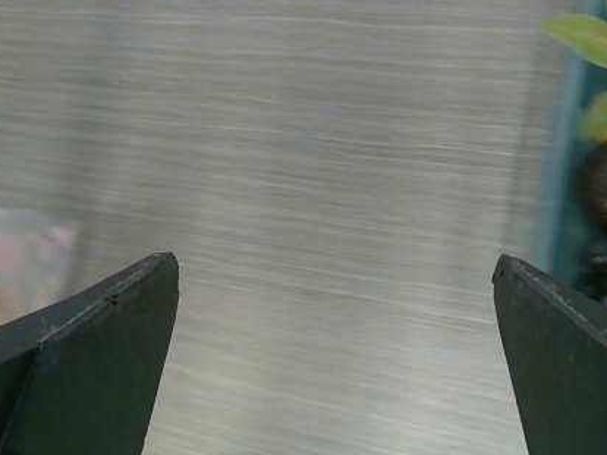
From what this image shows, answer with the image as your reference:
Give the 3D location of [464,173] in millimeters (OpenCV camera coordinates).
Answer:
(120, -40, 421)

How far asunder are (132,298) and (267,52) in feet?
1.30

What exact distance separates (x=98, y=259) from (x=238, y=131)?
16.8 cm

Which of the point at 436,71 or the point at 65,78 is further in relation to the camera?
the point at 65,78

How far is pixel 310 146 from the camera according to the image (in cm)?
46.3

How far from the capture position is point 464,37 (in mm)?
431

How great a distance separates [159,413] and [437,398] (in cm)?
22.8

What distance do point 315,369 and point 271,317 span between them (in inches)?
2.08

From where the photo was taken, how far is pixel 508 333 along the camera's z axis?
0.14 metres

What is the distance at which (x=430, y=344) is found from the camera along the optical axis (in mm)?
419

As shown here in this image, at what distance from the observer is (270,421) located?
45.3cm

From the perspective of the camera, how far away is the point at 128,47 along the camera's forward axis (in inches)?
20.87

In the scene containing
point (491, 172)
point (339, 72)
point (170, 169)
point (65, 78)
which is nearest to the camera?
point (491, 172)

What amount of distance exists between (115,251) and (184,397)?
139 millimetres

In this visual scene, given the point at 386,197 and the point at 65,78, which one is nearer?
the point at 386,197

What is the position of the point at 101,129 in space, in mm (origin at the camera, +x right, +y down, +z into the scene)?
(-182, -89, 530)

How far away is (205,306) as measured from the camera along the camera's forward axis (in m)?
0.48

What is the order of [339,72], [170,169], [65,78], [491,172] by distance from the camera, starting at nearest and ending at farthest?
1. [491,172]
2. [339,72]
3. [170,169]
4. [65,78]

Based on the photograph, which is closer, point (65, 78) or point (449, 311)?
point (449, 311)

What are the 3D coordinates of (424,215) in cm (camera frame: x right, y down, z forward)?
(9.1, -0.9, 42.8)

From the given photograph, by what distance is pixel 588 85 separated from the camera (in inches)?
14.21

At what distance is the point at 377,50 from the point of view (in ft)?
1.49

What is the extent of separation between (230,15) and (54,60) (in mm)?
185
